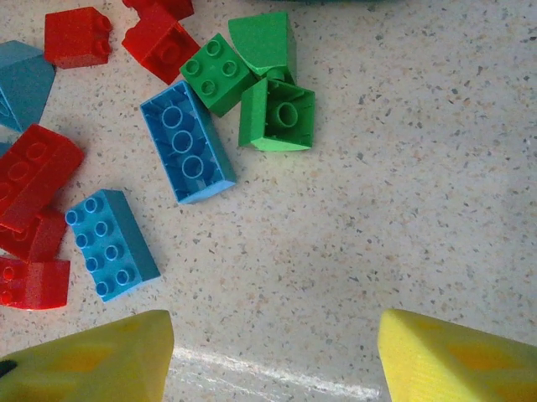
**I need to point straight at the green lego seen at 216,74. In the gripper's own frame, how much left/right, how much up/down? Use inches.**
Left by 1.3 inches and up by 2.2 inches

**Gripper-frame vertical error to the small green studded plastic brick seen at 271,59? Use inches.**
Up by 2.6 inches

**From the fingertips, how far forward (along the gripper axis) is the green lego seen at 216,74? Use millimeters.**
129 millimeters

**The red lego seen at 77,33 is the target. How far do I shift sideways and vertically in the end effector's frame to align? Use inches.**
Left by 5.0 inches and up by 3.1 inches

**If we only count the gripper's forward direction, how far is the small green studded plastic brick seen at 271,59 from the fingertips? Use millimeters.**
112 millimeters

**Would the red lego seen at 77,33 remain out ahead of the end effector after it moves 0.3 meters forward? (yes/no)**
No

